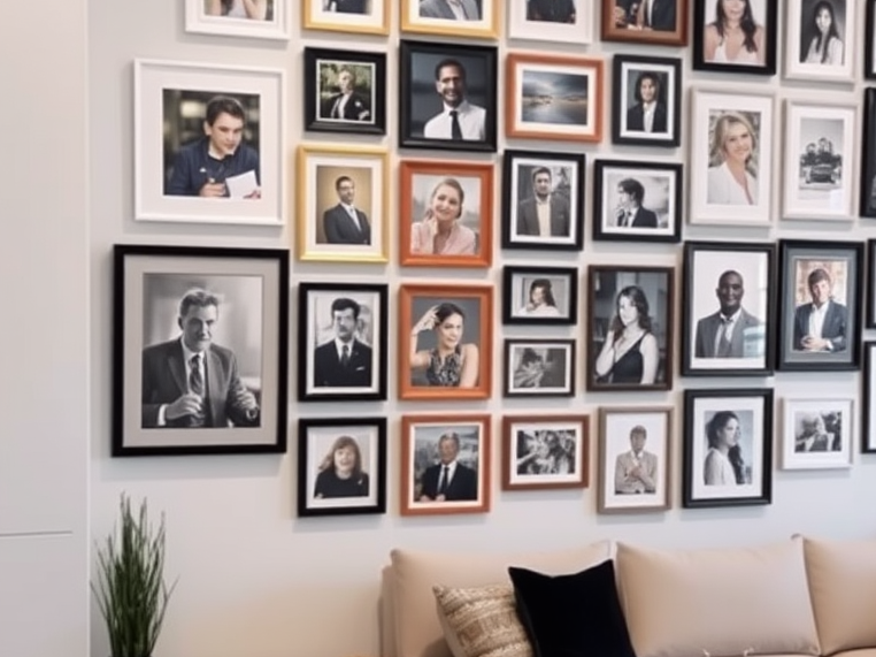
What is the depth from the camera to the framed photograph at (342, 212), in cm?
532.4
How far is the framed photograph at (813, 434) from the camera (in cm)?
603.9
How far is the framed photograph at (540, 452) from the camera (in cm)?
564.5
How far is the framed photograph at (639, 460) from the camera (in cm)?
577.3
